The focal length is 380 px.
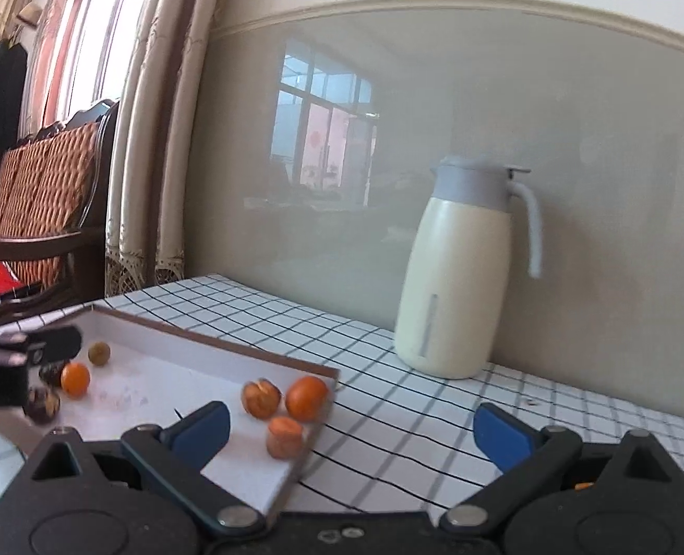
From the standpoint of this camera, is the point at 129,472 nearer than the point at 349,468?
Yes

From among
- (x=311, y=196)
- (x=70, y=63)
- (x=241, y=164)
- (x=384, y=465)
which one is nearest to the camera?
(x=384, y=465)

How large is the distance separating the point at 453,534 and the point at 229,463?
0.903 feet

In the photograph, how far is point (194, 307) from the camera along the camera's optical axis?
0.60m

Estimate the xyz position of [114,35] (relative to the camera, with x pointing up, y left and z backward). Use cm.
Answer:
(103.9, 94.7, -118.9)

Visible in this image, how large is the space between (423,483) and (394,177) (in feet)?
1.49

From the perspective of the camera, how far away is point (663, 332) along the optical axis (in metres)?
0.41

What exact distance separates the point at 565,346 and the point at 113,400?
57.7 cm

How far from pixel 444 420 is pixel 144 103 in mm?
789

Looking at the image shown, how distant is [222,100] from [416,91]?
0.43 m

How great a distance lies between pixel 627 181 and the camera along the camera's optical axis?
0.42m

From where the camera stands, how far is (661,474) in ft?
0.19

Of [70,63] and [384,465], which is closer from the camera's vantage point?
[384,465]

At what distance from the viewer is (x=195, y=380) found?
1.263ft

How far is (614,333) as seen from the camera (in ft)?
1.49

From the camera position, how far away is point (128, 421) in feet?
0.98

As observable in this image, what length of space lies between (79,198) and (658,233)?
3.873ft

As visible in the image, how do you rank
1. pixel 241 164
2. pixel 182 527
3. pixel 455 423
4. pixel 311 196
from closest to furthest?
pixel 182 527 < pixel 455 423 < pixel 311 196 < pixel 241 164

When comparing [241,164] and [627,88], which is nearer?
[627,88]

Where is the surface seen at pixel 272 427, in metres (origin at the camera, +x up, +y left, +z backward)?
(-0.120, 0.057, -0.294)

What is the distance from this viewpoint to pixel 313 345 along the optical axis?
0.53m

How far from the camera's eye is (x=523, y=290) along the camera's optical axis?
1.700ft

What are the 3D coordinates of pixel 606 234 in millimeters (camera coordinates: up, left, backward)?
(68, -363, -449)
